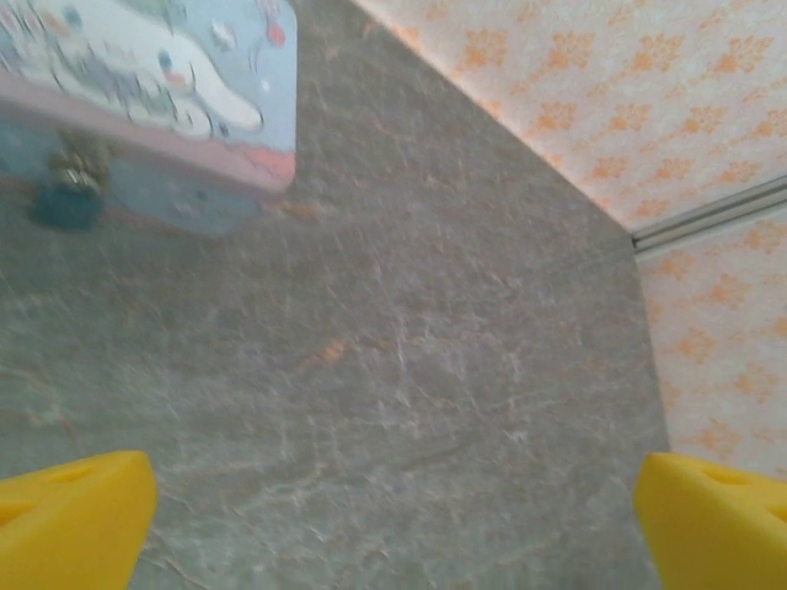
Input: To reach the padlock at pixel (65, 198), which way would the tin at pixel (186, 86) need to slide across the image, right or left?
Output: Left
Input: Down or up: in the picture, where is the tin at pixel (186, 86) compared with the padlock at pixel (65, 198)?
Output: Up
